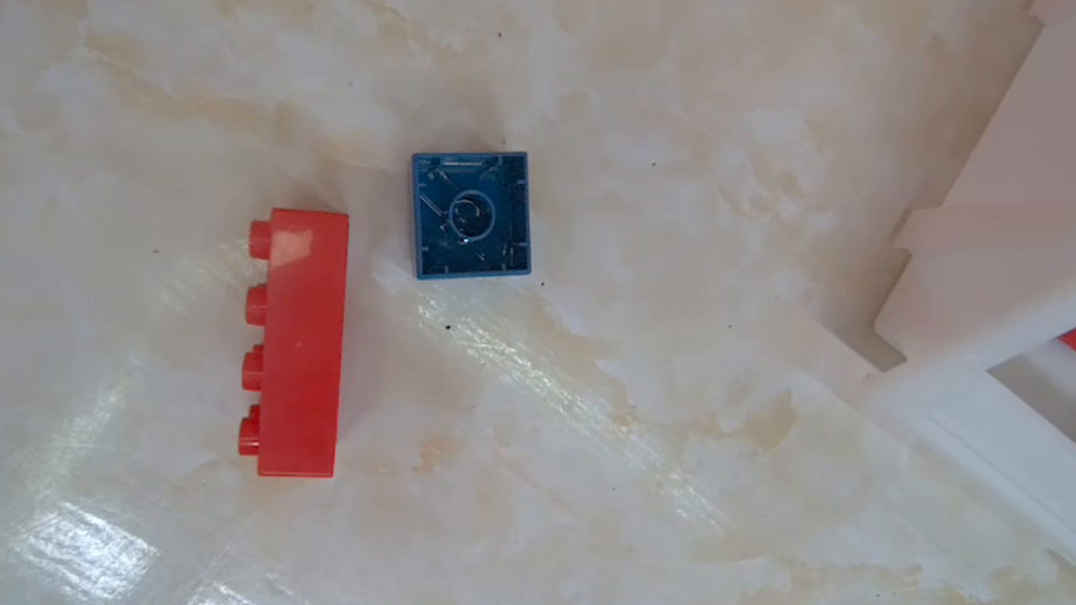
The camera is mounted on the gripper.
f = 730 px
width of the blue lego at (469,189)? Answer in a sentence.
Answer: The width of the blue lego at (469,189) is 3.1 centimeters.
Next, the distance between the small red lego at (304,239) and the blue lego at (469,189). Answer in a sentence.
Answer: distance from the small red lego at (304,239) to the blue lego at (469,189) is roughly 4.7 centimeters
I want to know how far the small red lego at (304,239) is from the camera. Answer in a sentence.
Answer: From where the picture was taken, the small red lego at (304,239) is about 18.4 centimeters away.
